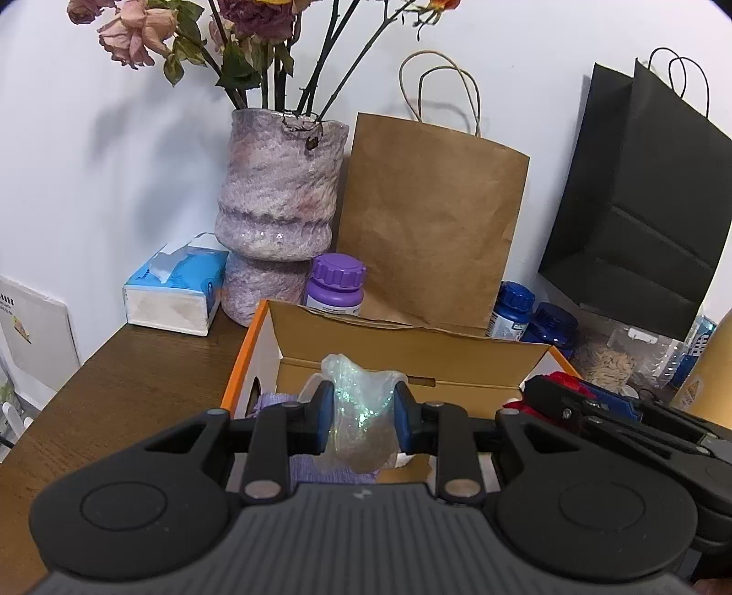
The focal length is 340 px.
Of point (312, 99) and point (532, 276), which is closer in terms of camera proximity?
point (312, 99)

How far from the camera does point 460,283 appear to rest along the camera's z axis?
1.228ft

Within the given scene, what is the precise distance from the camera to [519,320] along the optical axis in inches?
16.05

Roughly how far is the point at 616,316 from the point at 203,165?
576 millimetres

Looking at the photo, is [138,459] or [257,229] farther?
[257,229]

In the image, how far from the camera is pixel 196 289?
0.320 meters

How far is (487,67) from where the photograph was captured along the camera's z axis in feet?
1.079

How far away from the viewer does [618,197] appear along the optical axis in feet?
0.944

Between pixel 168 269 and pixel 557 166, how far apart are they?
498 millimetres

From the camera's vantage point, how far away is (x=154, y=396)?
252 mm

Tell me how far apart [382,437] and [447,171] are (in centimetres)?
28.8

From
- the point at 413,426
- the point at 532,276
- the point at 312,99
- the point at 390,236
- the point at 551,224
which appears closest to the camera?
the point at 413,426

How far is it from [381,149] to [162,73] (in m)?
0.351

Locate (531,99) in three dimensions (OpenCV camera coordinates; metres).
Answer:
(0.215, -0.264, 0.341)

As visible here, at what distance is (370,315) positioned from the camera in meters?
0.406

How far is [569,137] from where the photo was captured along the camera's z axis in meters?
0.357

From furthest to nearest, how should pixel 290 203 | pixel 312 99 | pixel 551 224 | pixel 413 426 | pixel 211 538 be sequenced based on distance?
pixel 551 224, pixel 290 203, pixel 312 99, pixel 413 426, pixel 211 538

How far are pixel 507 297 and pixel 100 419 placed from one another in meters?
0.460

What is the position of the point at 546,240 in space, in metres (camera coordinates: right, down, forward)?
(0.257, -0.091, 0.426)

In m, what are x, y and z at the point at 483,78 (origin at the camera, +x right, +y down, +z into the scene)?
(0.149, -0.281, 0.337)

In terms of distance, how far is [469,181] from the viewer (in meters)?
0.331

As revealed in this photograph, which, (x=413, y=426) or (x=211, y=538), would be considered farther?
(x=413, y=426)

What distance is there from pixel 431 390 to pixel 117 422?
12.05 inches
